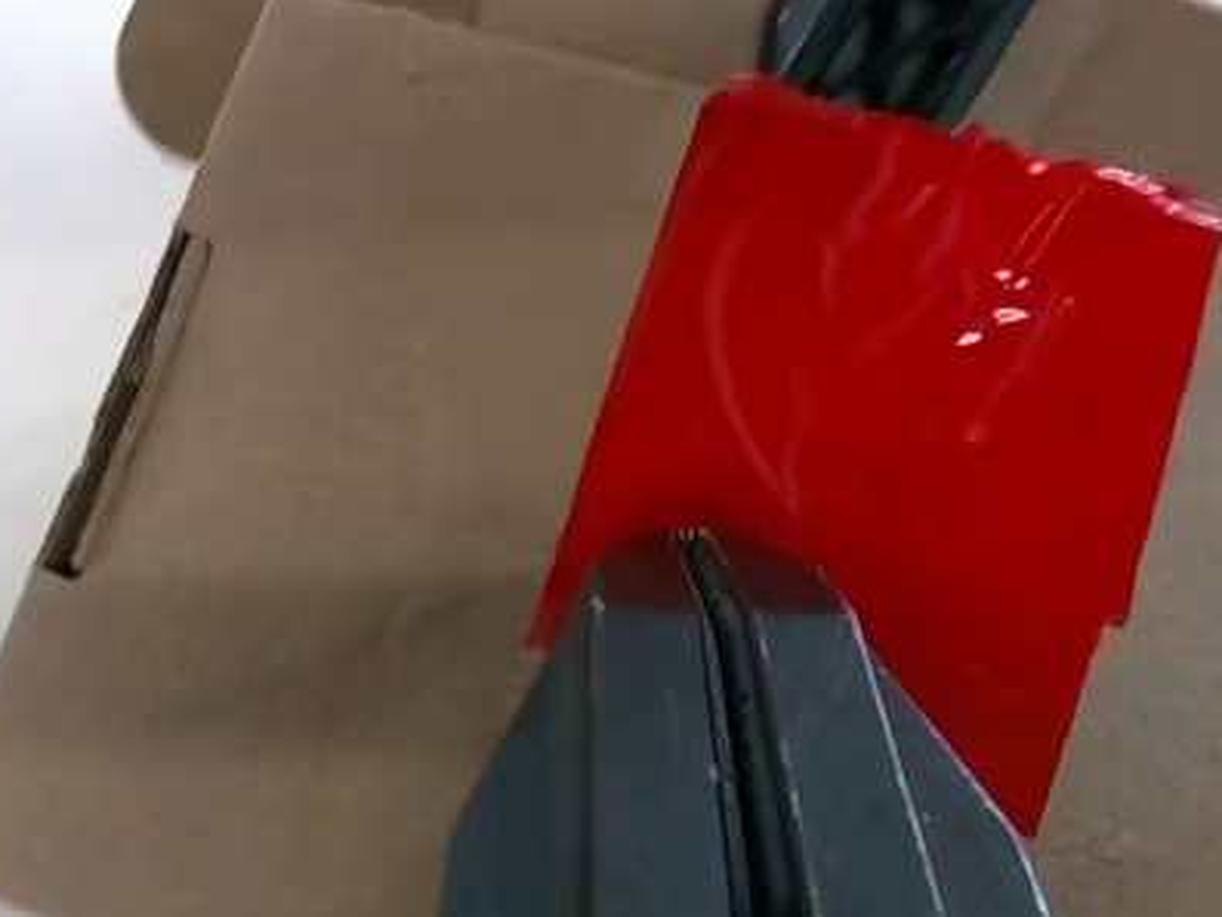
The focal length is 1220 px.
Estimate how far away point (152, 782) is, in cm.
10.1
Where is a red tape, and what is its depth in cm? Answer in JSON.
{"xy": [908, 344], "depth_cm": 9.8}
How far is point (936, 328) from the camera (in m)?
0.098
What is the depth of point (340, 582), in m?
0.108
